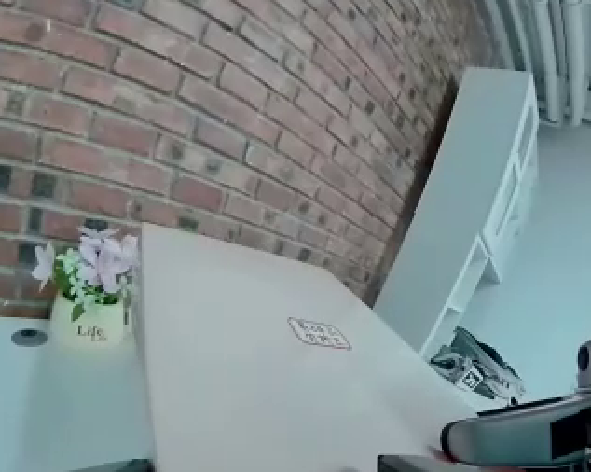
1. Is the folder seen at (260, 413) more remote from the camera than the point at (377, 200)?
no
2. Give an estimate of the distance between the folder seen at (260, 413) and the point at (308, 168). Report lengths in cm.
69.6
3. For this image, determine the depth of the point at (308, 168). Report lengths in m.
0.739
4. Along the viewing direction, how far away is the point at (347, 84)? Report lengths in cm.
75.2
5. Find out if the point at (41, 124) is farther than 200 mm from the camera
yes
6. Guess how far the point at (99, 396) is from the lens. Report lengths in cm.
26.7
